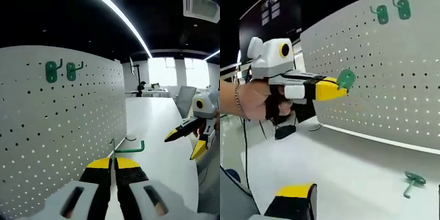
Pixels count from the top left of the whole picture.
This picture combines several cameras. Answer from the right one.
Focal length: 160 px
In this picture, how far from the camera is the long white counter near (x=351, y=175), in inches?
12.3 inches

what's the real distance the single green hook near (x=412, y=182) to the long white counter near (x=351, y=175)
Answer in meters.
0.129 meters

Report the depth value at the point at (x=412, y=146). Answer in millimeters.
329 millimeters

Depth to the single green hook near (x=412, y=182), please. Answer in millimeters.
228 millimeters

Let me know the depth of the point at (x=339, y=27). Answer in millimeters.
385 millimeters

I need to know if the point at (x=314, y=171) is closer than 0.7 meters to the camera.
yes

